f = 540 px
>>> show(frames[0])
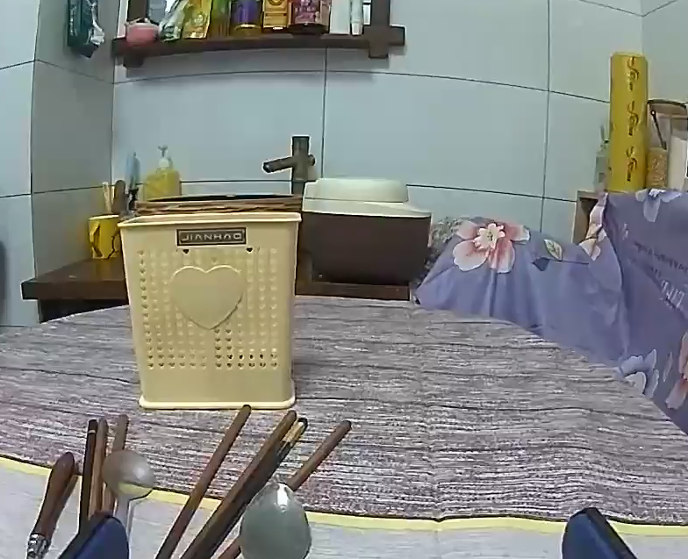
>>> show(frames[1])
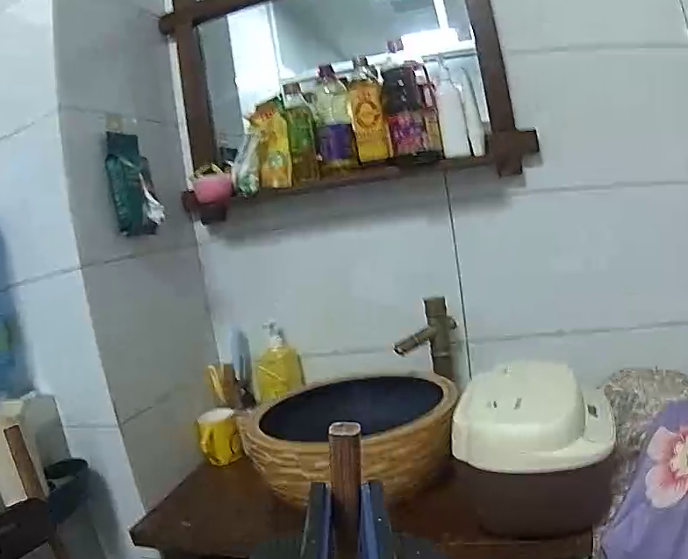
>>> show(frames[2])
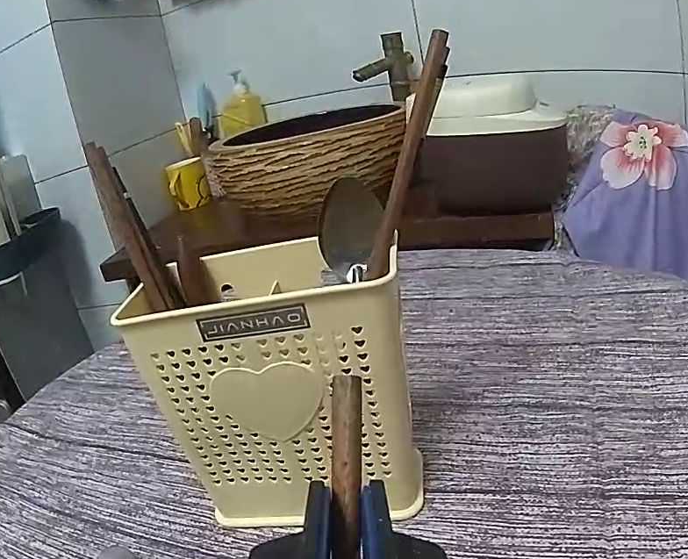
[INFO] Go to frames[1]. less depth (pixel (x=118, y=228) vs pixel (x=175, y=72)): Pixel (x=118, y=228)
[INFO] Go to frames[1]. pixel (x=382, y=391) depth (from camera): 1.08 m
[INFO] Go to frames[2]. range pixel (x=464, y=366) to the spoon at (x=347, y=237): 0.19 m
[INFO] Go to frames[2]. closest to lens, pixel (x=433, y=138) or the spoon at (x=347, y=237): The spoon at (x=347, y=237)
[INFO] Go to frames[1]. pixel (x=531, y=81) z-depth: 1.03 m
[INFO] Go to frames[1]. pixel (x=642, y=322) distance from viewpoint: 1.03 m
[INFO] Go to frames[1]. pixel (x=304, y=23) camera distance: 1.15 m
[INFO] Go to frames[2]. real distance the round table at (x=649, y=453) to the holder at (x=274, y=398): 0.24 m
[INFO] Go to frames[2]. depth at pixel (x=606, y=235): 0.70 m
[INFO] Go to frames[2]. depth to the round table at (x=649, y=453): 0.29 m
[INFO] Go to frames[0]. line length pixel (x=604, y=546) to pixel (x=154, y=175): 1.43 m
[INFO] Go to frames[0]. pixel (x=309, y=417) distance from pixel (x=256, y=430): 0.05 m
